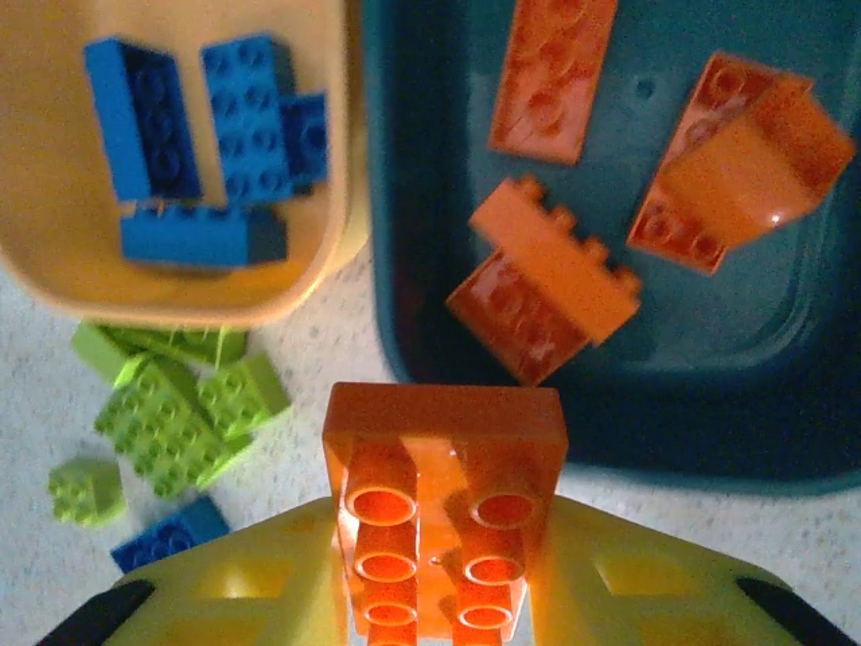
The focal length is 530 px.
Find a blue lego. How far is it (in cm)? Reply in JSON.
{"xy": [132, 80], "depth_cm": 21.8}
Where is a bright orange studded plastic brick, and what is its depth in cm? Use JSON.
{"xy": [560, 37], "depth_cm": 17.1}
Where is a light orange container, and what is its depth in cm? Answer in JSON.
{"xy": [58, 202], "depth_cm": 23.1}
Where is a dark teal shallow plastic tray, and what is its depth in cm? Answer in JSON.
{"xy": [728, 389], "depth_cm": 19.7}
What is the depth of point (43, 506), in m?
0.336
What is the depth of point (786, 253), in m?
0.187
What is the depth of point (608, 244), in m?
0.202
